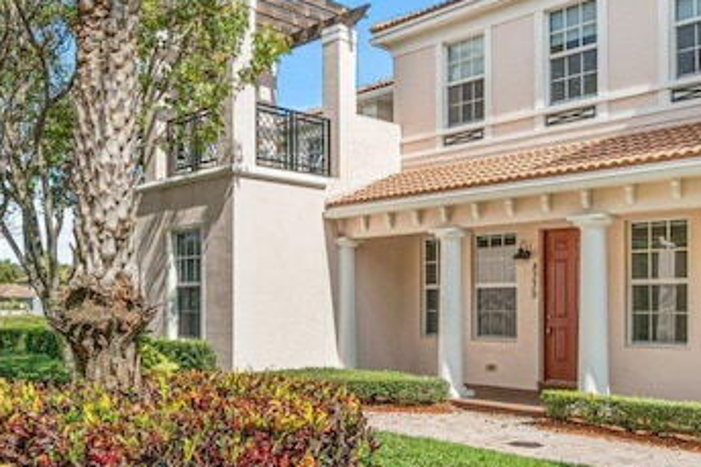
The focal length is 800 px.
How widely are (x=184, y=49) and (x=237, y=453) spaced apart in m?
10.5

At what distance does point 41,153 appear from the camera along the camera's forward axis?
51.5 feet

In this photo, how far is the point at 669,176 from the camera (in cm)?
1071

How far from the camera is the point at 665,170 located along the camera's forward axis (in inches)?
421

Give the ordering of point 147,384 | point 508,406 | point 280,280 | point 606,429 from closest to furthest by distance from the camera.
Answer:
point 147,384 → point 606,429 → point 508,406 → point 280,280

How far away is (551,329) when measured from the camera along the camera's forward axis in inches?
568

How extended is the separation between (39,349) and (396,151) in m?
12.6

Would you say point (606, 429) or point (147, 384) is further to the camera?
point (606, 429)

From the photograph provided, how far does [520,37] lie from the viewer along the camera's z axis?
1514cm

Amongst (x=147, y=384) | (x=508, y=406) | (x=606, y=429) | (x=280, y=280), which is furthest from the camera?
(x=280, y=280)

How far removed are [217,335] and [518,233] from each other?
19.4ft

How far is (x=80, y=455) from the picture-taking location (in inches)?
218

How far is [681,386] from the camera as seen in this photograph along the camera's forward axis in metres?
12.3

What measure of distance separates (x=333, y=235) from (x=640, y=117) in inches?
255

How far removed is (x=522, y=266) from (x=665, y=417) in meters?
5.13

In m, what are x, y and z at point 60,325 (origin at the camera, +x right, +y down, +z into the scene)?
(-2.51, 0.78, 7.52)

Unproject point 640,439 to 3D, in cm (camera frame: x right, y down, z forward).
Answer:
(378, 268, 1033)

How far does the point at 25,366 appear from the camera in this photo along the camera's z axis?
54.3 feet

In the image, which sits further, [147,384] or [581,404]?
[581,404]

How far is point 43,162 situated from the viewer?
16.4 metres

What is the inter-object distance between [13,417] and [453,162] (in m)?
11.4

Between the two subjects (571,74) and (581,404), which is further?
(571,74)

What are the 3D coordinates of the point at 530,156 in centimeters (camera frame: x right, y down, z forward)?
(333, -142, 1448)
